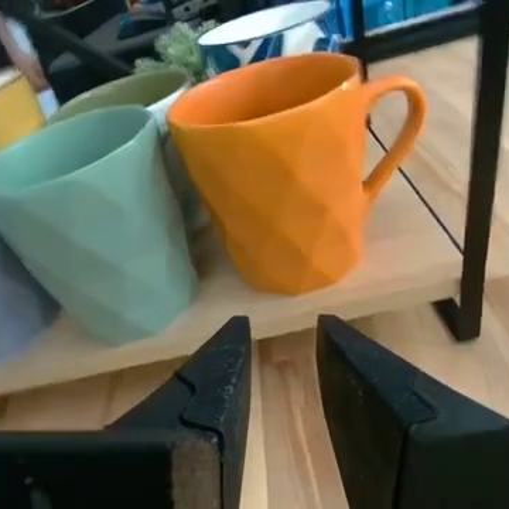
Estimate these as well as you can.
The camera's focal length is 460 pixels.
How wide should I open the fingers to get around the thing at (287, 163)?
The thing at (287, 163) is approximately 0.115 metres in width.
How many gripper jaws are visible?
Two
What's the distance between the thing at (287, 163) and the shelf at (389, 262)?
A straight line from the thing at (287, 163) to the shelf at (389, 262) would be 0.088 metres long.
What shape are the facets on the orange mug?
Diamond-like or triangular
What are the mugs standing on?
A light wooden shelf
